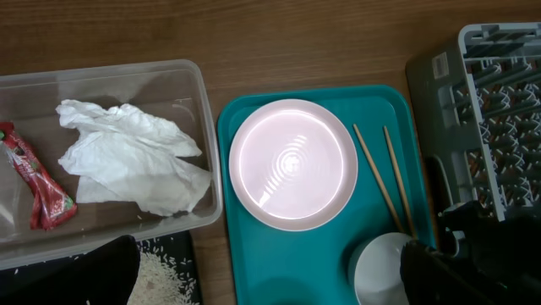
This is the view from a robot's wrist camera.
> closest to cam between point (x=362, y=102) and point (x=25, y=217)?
point (x=25, y=217)
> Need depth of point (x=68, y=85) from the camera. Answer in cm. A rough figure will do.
30
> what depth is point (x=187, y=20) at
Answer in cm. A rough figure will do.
42
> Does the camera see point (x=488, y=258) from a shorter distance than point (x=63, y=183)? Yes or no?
yes
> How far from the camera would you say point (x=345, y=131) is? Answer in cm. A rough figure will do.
41
